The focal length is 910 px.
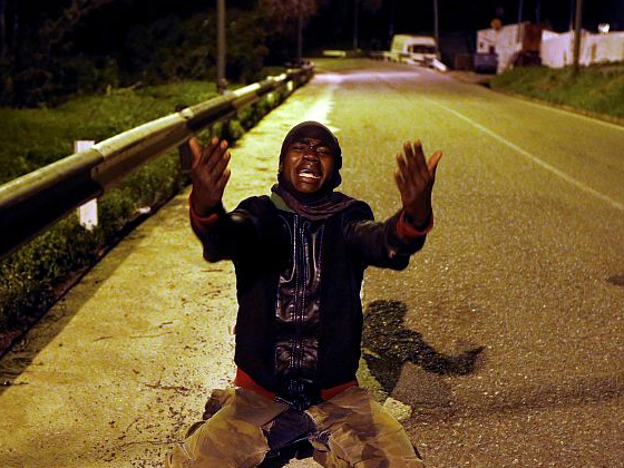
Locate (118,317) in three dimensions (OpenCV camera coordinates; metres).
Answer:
(-1.09, 0.47, 5.15)

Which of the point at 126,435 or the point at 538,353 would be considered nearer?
the point at 126,435

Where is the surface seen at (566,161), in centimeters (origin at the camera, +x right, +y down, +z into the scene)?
(349, -100, 1250)

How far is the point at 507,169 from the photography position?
11.3 meters

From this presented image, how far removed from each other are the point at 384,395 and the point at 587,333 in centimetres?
153

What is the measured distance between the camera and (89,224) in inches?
270

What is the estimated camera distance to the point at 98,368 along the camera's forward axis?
436 centimetres

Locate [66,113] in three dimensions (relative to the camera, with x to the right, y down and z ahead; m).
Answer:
(-5.09, -2.51, 18.86)

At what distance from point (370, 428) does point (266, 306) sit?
1.90 ft

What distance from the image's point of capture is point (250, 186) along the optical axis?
9656mm

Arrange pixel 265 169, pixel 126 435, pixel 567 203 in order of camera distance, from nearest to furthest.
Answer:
pixel 126 435
pixel 567 203
pixel 265 169

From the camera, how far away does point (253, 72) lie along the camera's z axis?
103 feet

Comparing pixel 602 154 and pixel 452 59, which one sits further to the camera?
pixel 452 59

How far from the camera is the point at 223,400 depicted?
3.51 m

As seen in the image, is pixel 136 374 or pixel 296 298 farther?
pixel 136 374

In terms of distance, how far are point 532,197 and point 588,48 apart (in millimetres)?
31103

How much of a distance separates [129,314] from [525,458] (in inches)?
101

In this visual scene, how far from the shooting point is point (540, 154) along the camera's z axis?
1315 centimetres

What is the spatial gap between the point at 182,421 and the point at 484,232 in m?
4.36

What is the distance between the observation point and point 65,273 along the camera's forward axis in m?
6.02

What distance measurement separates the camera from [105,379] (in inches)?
166

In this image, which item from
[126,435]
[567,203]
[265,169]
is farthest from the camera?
[265,169]

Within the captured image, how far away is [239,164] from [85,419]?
7.85 meters
